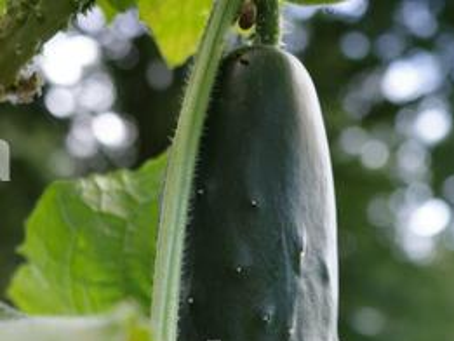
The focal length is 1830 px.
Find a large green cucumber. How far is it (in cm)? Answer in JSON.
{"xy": [294, 317], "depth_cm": 60.1}
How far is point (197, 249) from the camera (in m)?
0.597
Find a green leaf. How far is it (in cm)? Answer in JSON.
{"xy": [91, 244], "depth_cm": 77.4}
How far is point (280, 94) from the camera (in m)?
0.607
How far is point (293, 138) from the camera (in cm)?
60.5
